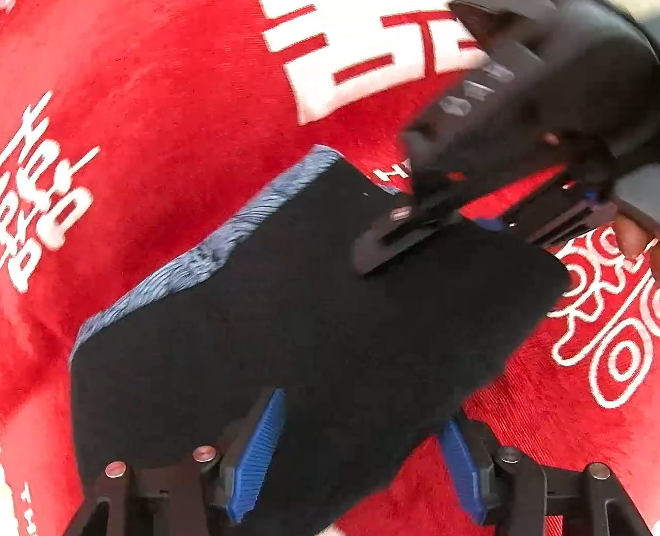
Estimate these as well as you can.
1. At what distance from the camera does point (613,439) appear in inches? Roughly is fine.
around 5 in
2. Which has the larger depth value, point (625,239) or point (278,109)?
point (278,109)
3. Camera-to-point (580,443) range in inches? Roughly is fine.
around 5 in
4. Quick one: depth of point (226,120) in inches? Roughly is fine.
around 10 in
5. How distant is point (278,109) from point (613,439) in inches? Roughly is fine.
around 15 in
